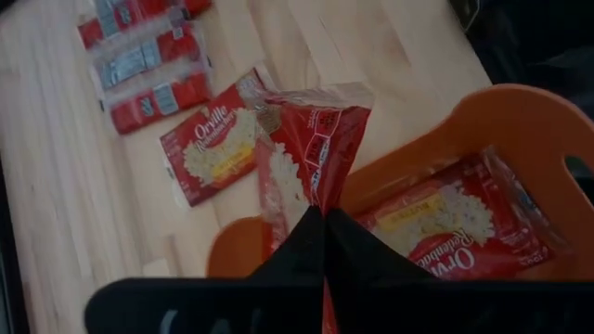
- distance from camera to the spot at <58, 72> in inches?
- 19.3 inches.
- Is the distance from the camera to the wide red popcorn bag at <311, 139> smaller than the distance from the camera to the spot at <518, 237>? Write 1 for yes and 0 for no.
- 1
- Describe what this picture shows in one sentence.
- A dark gripper is over a light wooden table with several red Orville Redenbacher's popcorn packets, some on the wood and one in an orange container.
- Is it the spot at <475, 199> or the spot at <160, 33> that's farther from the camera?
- The spot at <160, 33>.
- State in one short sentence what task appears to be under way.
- The gripper seems to be moving red packets between the table and a container.
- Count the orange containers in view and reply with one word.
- One
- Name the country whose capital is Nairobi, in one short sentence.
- Nairobi is the capital of Kenya.
